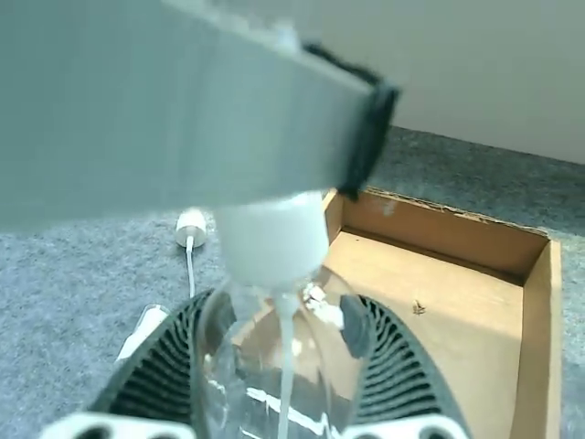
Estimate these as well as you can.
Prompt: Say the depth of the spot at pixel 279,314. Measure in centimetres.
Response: 9.0 centimetres

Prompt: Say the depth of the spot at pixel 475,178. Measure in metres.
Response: 0.386 metres

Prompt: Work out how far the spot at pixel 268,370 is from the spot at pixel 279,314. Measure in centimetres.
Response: 1.2 centimetres

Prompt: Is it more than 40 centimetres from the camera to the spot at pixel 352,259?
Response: no

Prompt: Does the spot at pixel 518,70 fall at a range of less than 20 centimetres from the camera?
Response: no

